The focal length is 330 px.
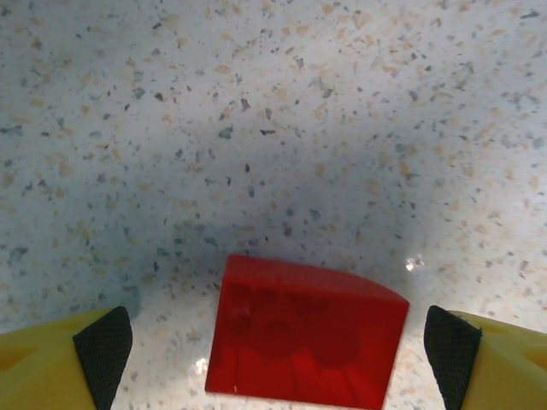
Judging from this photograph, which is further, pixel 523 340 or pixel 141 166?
pixel 141 166

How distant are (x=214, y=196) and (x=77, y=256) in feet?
0.148

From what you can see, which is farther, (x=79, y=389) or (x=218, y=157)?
(x=218, y=157)

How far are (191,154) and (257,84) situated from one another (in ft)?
0.091

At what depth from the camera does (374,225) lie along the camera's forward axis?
0.104 meters

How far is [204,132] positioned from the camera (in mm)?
96

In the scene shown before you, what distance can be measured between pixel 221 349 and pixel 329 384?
1.18 inches

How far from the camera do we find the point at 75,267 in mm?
99

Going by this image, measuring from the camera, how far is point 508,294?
0.112m

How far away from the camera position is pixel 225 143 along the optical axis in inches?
3.82

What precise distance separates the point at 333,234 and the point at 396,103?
0.044m

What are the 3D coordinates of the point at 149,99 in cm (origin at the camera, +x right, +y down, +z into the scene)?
(-3.5, -3.0, 9.4)

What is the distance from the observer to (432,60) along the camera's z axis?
0.098 metres

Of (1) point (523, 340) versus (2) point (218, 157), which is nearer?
(1) point (523, 340)

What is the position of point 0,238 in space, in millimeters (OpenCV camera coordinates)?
(-80, 10, 96)

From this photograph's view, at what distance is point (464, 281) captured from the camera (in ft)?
0.360

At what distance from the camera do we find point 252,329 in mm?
81
